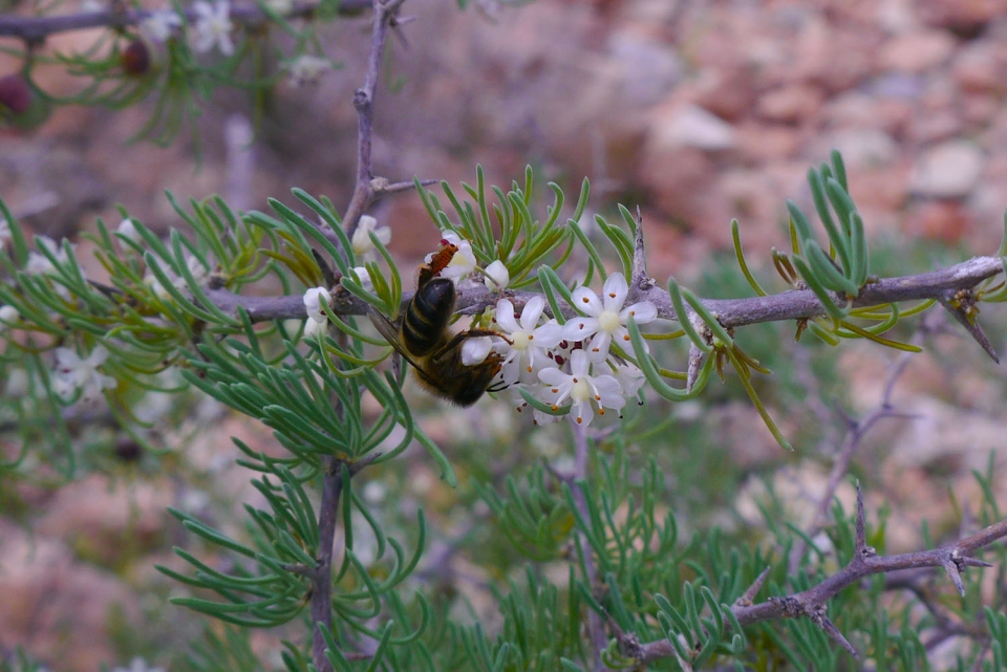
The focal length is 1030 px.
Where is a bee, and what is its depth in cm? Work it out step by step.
Pixel: (438, 338)
Edges: (420, 268), (466, 405)
Size in pixels = sqrt((466 - 420)**2 + (405 - 268)**2) = 145 px
Actual size ~ 1.2 cm
Depth = focal length * actual size / size in pixels = 1030 * 1.2 / 145 = 8.5 cm
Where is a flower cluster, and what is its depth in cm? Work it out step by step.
Pixel: (568, 352)
Edges: (467, 363), (656, 317)
Size in pixels = sqrt((656 - 467)**2 + (363 - 317)**2) = 195 px
Actual size ~ 1.6 cm
Depth = focal length * actual size / size in pixels = 1030 * 1.6 / 195 = 8.5 cm
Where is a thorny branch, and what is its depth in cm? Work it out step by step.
Pixel: (852, 450)
Edges: (789, 571), (923, 322)
Size in pixels = sqrt((923 - 789)**2 + (571 - 322)**2) = 283 px
Actual size ~ 3.6 cm
Depth = focal length * actual size / size in pixels = 1030 * 3.6 / 283 = 13.1 cm
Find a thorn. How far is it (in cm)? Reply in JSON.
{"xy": [640, 258], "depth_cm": 8.1}
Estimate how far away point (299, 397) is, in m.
0.088
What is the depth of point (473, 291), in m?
0.088
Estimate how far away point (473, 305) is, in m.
0.088
